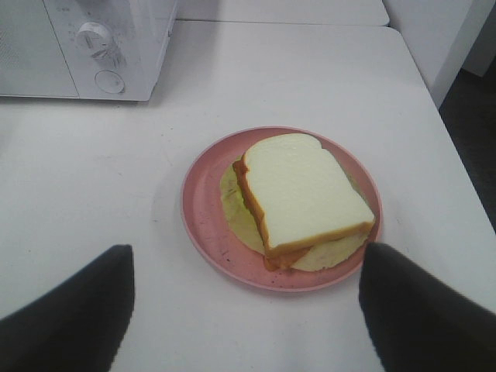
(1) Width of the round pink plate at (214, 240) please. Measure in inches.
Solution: 8 in
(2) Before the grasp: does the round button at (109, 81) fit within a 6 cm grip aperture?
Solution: yes
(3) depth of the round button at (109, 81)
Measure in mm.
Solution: 492 mm
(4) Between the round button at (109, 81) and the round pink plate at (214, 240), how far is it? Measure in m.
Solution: 0.25 m
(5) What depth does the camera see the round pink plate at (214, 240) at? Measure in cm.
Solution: 39 cm
